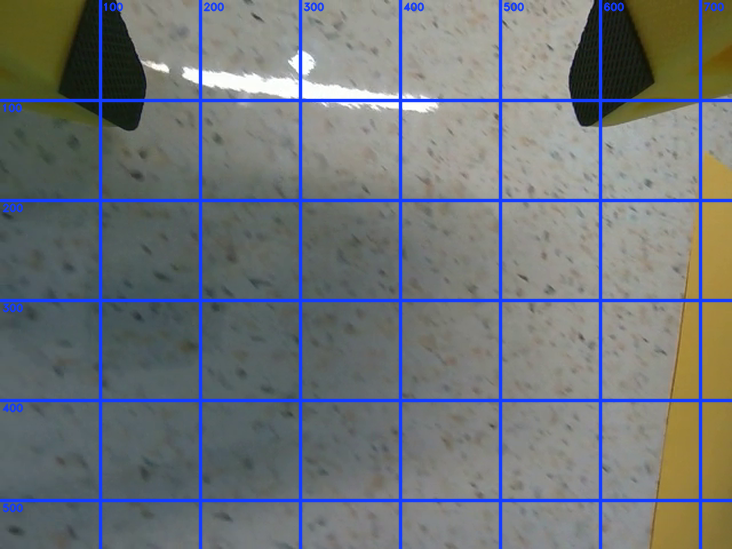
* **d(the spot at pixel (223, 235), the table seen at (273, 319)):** 1.0 inches.
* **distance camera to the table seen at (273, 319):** 4.5 inches.
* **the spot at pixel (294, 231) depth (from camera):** 4.7 inches.
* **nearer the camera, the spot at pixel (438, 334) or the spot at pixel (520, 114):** The spot at pixel (438, 334).
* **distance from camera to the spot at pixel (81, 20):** 2.9 inches.
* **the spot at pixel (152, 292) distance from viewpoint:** 4.1 inches.
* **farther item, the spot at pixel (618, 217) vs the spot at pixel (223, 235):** The spot at pixel (618, 217).
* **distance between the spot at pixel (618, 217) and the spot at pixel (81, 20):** 6.8 inches.
